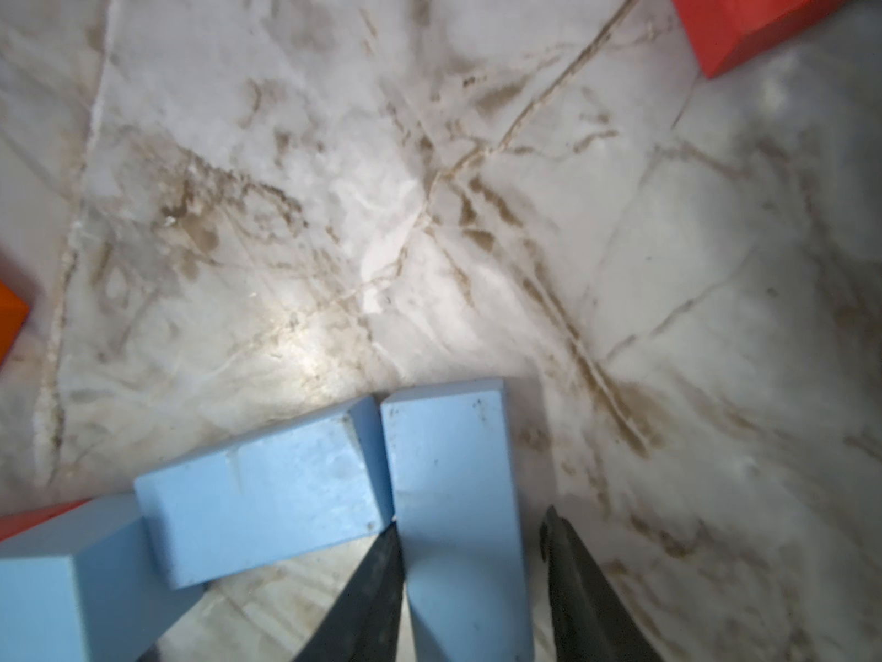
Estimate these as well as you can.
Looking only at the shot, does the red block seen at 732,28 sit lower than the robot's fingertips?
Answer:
no
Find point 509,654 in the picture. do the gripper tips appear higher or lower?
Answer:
higher
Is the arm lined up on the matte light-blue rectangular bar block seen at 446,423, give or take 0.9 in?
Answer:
no
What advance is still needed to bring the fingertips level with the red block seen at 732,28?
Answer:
approximately 1.2 in
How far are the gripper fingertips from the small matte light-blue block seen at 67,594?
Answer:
approximately 3.5 in
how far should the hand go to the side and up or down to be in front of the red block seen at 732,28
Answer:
2.0 in to the right and 4.1 in up
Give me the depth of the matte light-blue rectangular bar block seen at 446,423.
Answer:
approximately 3.3 in
